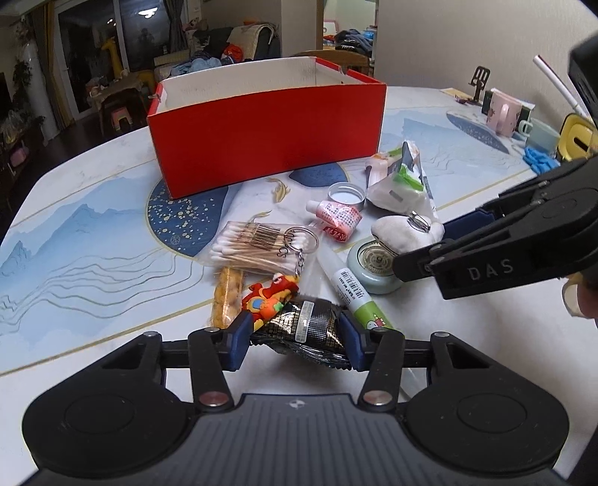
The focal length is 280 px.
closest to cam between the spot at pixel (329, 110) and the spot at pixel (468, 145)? the spot at pixel (329, 110)
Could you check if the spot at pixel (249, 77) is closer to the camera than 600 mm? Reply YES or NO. YES
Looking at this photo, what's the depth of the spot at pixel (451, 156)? about 385 mm
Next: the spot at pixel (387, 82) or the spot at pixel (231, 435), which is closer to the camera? the spot at pixel (231, 435)
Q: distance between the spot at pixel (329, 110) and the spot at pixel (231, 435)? about 318 mm
